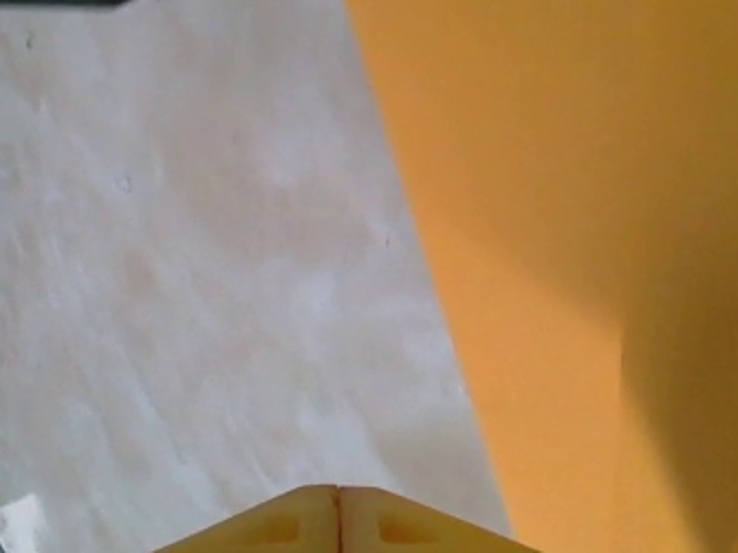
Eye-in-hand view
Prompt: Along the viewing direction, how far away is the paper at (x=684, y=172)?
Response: 10.5 cm

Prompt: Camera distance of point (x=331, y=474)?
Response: 16.9 cm

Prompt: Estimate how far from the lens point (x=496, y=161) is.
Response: 12.5 cm

